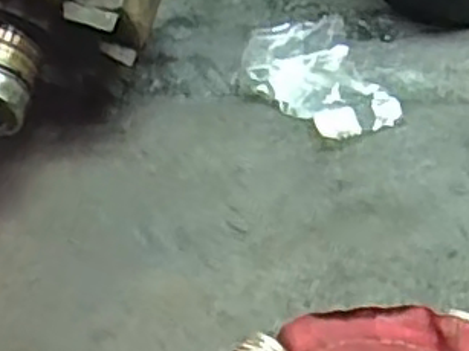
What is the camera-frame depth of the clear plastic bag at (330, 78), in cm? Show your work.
Opposite edges: (245, 88), (386, 90)
Real span across the line of sight ≈ 6.3 cm
Apparent span = √((386 − 245)² + (90 − 88)²) = 141 px
Focal length ≈ 870 px
Distance = focal length × real span ÷ apparent span = 870 × 6.3 ÷ 141 = 38.9 cm
